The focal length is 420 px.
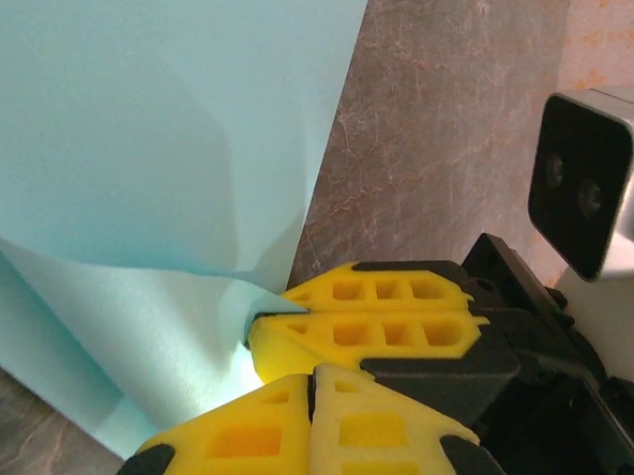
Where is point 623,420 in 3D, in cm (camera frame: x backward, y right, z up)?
(-10.5, 7.7, -4.6)

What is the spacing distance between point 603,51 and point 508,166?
336mm

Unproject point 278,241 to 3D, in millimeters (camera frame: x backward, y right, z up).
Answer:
(-136, -12, -1)

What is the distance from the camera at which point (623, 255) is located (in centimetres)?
9.7

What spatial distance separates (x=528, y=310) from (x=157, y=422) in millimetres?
110

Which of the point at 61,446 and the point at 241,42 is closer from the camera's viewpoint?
the point at 61,446

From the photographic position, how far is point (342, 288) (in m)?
0.135

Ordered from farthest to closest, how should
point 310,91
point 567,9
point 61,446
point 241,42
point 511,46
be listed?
point 567,9 → point 511,46 → point 310,91 → point 241,42 → point 61,446

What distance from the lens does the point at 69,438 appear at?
8.9 cm

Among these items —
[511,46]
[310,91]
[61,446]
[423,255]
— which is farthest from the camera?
[511,46]

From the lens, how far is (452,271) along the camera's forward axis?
14.1 centimetres

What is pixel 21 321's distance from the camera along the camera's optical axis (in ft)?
0.256

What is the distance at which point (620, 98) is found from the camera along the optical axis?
10.3cm

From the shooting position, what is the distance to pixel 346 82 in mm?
152

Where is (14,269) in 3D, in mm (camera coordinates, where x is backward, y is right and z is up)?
(-76, -55, -6)

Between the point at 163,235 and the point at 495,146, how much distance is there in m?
0.305

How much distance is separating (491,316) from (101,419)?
0.104 m

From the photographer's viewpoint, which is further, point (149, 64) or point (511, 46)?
point (511, 46)

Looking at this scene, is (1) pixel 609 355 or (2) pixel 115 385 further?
(1) pixel 609 355

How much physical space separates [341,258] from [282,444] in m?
0.108

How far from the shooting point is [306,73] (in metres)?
0.134

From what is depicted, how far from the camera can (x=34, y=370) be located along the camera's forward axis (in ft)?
0.267
